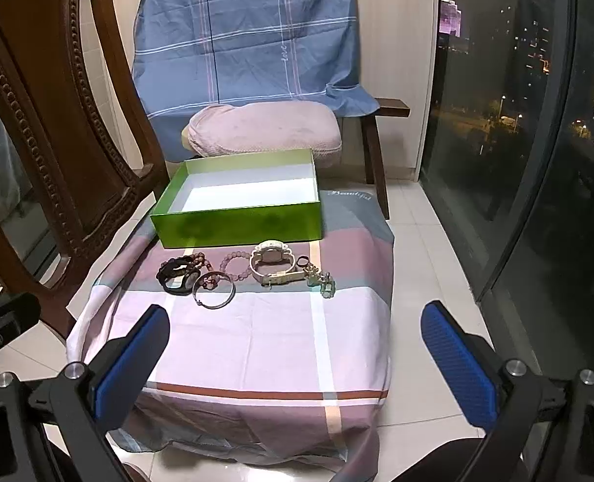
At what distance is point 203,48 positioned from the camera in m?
0.997

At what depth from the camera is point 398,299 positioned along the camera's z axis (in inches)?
35.55

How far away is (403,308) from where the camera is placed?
87.6 centimetres

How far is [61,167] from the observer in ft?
1.032

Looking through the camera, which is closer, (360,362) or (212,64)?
(360,362)

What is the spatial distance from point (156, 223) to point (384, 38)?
114.0cm

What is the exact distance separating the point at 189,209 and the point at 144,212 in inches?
3.81

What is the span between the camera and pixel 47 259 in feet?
3.333

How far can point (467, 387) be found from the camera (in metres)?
0.071

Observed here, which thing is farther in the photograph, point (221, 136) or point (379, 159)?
point (379, 159)

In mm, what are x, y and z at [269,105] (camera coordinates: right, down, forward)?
(-85, -408, 843)

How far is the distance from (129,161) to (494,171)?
1716 millimetres

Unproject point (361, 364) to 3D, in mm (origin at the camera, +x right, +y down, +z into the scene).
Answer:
(72, 142, 318)

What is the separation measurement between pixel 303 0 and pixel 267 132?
71.8cm

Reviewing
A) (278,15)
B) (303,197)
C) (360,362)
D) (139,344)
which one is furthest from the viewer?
(278,15)

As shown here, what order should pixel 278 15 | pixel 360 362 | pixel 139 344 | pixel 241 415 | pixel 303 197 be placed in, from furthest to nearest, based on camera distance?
pixel 278 15 → pixel 303 197 → pixel 360 362 → pixel 241 415 → pixel 139 344

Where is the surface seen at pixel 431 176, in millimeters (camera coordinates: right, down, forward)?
(634, -295, 1289)

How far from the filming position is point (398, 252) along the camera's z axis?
106.8 centimetres

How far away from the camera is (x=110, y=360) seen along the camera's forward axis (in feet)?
0.231

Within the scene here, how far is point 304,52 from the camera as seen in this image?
1029 mm

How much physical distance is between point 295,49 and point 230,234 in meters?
0.941

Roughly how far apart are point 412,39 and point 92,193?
4.163ft

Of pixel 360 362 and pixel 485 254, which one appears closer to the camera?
pixel 360 362
